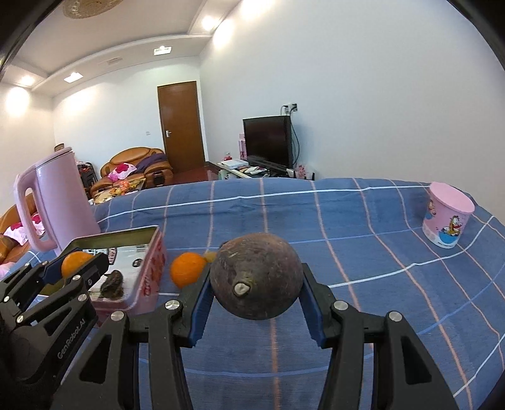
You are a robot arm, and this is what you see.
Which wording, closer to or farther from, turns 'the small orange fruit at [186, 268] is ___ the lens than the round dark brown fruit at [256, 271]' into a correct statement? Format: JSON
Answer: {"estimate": "farther from"}
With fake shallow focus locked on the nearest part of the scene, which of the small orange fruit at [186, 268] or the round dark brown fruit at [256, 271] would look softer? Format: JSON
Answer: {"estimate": "the small orange fruit"}
